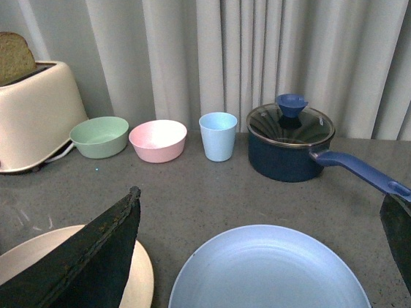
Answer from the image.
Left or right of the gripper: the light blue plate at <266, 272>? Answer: Right, that's it.
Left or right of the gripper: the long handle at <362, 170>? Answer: Right, that's it.
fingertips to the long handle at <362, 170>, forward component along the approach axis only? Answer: 26.6 cm forward.
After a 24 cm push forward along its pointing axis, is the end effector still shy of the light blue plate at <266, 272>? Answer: No
